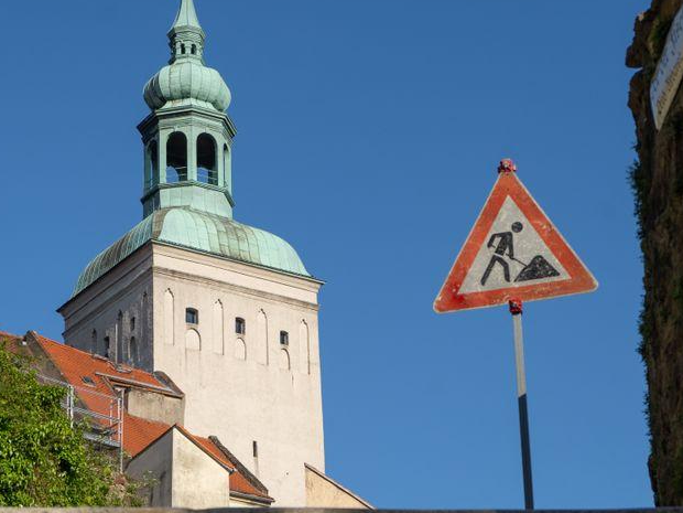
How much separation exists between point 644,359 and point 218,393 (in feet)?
171

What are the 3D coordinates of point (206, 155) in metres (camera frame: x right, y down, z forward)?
(-5.62, -4.22, 65.86)

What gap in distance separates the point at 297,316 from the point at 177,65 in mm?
12143

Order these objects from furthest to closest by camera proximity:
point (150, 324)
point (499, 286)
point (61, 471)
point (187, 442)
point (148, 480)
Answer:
1. point (150, 324)
2. point (187, 442)
3. point (148, 480)
4. point (61, 471)
5. point (499, 286)

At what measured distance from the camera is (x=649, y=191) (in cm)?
828

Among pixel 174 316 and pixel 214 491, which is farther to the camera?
pixel 174 316

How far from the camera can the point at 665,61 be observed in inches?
302

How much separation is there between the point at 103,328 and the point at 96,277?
2.28 metres

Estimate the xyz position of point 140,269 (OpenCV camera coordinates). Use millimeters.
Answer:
(-7908, 522, 62153)

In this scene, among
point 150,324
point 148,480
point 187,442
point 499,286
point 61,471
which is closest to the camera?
point 499,286

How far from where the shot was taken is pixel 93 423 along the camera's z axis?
4141cm

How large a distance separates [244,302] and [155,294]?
14.1ft

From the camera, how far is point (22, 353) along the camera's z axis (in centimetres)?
2631

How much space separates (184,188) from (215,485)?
25.0 metres

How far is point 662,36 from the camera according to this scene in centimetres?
793

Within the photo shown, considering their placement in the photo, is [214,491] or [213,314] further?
[213,314]

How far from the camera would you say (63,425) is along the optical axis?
2340cm

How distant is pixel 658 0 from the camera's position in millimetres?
8026

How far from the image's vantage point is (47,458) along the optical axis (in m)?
22.6

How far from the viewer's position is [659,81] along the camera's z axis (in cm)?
779

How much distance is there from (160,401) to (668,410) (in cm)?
4807

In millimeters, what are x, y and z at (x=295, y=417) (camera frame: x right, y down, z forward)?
(-1788, 6279, 61968)

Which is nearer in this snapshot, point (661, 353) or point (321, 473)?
point (661, 353)
